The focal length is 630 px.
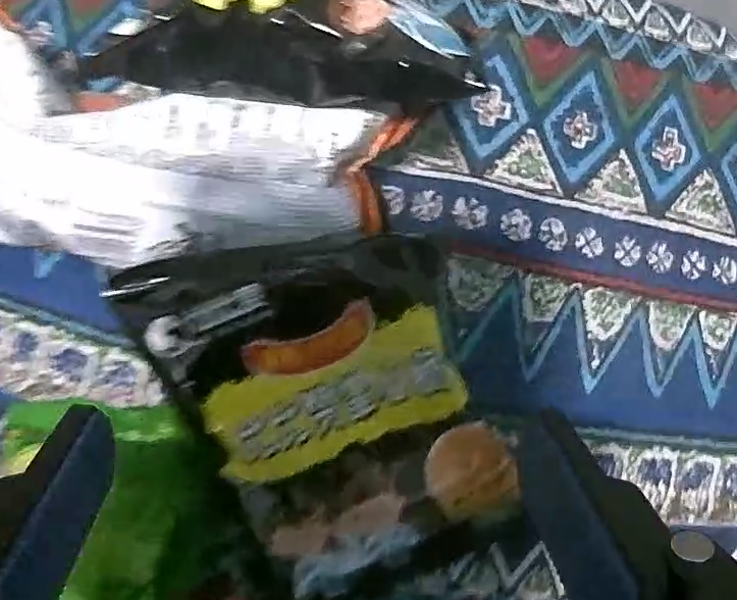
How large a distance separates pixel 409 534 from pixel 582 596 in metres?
0.09

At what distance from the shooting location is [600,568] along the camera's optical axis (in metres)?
0.08

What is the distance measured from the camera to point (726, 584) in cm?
6.9

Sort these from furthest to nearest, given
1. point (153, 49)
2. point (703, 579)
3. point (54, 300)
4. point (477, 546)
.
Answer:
point (54, 300)
point (477, 546)
point (153, 49)
point (703, 579)

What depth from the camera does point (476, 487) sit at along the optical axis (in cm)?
16.2

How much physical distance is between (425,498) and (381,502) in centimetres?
1.2

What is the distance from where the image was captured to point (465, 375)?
19.9 cm

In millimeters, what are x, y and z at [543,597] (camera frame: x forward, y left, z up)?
(182, -58, -96)

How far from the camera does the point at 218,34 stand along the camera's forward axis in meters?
0.15

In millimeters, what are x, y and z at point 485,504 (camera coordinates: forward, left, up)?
(166, -33, -56)

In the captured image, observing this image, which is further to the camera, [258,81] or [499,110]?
[499,110]

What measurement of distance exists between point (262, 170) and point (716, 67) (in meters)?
0.18

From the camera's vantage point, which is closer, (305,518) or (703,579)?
(703,579)

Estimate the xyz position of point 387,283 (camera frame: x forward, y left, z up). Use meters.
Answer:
(0.149, -0.005, 0.004)

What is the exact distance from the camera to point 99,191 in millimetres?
156

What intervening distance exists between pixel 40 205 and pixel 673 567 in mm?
170

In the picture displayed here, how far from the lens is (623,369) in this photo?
202 millimetres

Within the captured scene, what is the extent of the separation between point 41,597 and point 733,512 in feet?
0.69

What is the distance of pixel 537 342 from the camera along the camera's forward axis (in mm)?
204

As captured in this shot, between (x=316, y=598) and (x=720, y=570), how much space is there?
0.13m

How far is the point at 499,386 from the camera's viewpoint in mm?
200

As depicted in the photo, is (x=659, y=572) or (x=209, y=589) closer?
(x=659, y=572)

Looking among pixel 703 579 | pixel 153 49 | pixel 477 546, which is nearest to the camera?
pixel 703 579
